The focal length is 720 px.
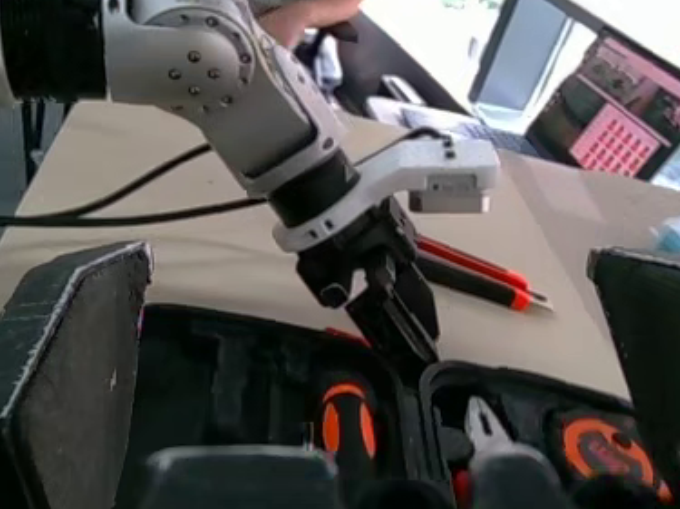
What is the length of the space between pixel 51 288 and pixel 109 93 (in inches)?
10.00

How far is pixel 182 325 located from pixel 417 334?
12.3 cm

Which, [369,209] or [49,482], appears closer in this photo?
[49,482]

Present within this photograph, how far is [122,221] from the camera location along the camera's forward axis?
1.396 ft

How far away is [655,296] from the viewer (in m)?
0.087

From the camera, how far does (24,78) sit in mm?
289

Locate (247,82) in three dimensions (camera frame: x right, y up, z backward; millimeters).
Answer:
(-40, 76, -311)

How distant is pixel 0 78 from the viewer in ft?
0.916

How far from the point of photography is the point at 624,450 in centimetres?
36.1

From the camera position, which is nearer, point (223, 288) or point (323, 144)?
point (323, 144)

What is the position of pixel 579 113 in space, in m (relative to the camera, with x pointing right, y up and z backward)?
(0.400, 0.239, -1.198)

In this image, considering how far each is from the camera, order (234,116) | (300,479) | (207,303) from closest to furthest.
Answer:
(300,479), (234,116), (207,303)

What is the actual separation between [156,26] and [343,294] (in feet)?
0.518

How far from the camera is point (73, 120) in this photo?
1.714ft

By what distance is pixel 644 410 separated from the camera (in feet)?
0.308

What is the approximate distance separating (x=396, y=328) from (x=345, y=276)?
39 millimetres

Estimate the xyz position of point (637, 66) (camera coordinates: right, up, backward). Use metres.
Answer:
(0.459, 0.293, -1.104)

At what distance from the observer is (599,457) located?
35.2cm

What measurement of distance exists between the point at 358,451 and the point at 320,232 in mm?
107

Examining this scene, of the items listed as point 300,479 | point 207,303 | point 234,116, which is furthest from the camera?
point 207,303

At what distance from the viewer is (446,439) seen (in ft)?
1.101

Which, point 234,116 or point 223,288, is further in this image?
point 223,288

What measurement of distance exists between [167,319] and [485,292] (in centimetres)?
24.1
